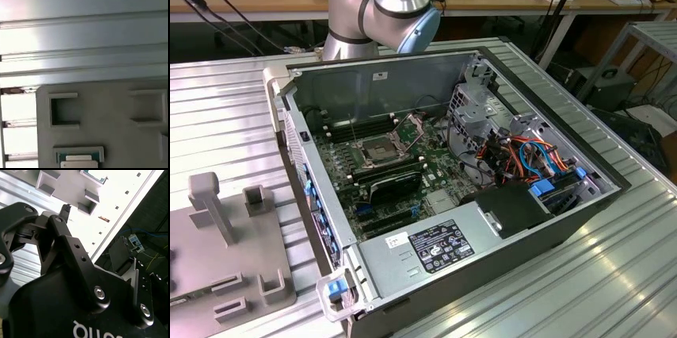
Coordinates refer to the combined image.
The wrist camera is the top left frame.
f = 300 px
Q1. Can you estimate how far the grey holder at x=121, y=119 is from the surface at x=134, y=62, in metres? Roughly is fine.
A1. Close to 0.07 m.

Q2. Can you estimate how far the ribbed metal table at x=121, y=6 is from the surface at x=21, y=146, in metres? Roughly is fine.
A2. Close to 0.21 m.

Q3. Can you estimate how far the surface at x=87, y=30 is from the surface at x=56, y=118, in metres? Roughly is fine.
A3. Close to 0.11 m.

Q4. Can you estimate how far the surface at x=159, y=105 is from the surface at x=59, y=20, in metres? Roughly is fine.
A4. Close to 0.15 m.

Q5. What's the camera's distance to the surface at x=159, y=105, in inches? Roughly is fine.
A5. The depth is 13 in.

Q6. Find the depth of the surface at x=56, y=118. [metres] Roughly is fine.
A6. Its depth is about 0.35 m.

